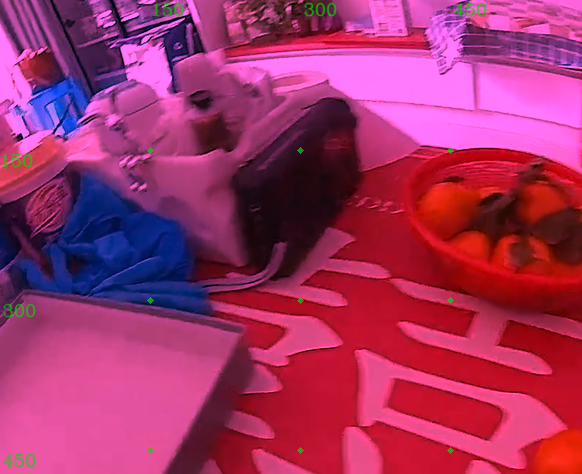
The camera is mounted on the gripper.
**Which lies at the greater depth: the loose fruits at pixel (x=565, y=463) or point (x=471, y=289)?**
point (x=471, y=289)

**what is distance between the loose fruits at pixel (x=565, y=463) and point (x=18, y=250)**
roughly 41.2 cm

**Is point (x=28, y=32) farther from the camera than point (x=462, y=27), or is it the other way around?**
point (x=28, y=32)

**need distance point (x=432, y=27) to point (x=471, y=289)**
roughly 146.5 cm

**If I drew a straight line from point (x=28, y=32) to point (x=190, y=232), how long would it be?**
roughly 246.3 cm

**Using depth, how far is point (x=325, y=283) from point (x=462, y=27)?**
roughly 130.1 cm

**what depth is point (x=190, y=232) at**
roughly 35.4 cm

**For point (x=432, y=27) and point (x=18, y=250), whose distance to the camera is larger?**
point (x=432, y=27)

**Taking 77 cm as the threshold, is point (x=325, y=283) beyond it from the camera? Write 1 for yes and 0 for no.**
0

